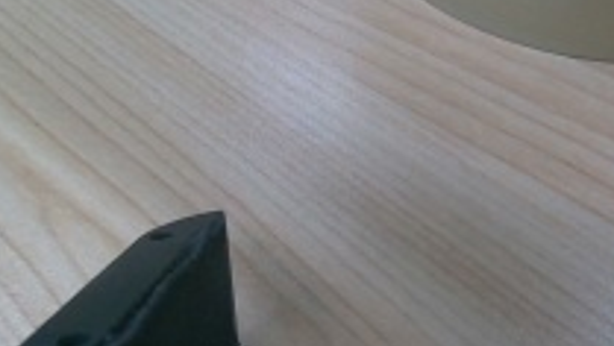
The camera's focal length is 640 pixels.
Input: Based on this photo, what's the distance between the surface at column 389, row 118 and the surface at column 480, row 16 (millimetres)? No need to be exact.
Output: 30mm
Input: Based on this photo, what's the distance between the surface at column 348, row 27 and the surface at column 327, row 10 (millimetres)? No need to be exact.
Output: 7mm
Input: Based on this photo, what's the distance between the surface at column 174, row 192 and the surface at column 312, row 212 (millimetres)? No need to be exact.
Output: 26mm
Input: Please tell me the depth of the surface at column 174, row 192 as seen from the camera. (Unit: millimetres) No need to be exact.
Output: 123mm
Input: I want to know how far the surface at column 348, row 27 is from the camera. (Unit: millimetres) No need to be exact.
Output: 138mm
